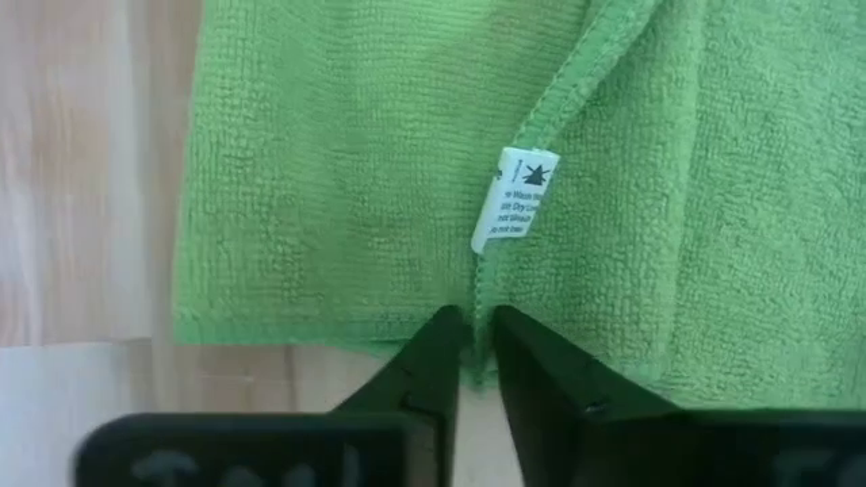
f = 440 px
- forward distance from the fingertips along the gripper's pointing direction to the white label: 0.005 metres.
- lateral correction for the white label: Right by 0.008 metres.
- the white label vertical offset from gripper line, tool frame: Up by 0.030 metres.
